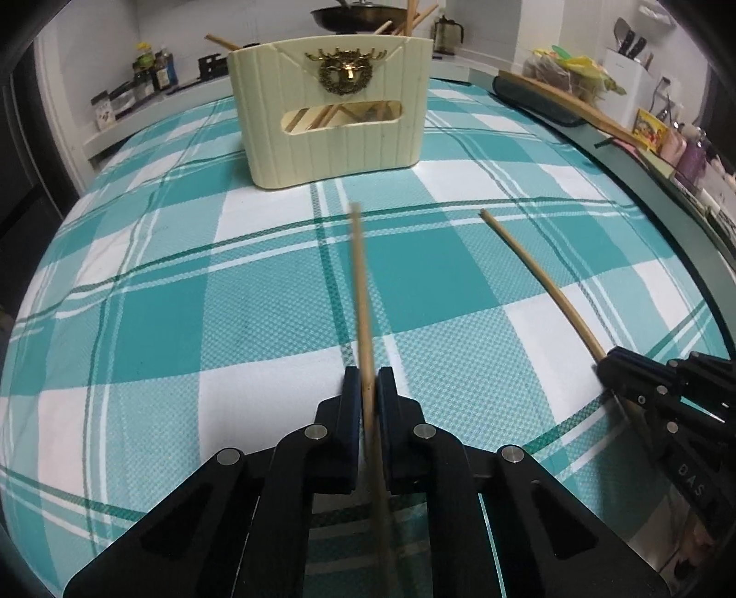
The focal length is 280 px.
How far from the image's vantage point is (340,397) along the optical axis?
10.4cm

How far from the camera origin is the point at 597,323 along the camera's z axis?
146 millimetres

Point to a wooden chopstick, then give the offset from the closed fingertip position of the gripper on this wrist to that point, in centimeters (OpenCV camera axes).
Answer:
[363,294], offset (-0.1, -4.0, 2.5)

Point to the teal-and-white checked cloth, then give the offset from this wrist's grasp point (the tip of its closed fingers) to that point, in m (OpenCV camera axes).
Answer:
[183, 285], offset (-0.120, -0.047, 0.029)

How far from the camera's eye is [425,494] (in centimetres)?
9.7

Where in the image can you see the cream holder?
[333,107]

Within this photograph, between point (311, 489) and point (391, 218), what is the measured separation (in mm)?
174

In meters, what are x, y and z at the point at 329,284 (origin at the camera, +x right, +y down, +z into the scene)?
(-0.020, -0.012, 0.160)

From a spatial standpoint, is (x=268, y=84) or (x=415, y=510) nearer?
(x=415, y=510)

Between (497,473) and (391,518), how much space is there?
0.179ft

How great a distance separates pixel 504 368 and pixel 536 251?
0.104 meters

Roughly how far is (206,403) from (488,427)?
135 millimetres

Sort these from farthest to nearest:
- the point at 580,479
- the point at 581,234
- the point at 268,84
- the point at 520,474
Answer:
the point at 581,234, the point at 268,84, the point at 580,479, the point at 520,474

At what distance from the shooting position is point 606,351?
13.3 cm

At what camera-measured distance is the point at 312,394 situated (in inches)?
4.84

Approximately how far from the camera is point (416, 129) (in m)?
0.212

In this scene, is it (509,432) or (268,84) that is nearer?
(509,432)

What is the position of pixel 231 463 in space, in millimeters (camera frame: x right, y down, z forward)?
(-38, 44, 64)

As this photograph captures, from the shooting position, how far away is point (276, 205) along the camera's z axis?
0.675ft

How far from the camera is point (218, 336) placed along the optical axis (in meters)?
0.140
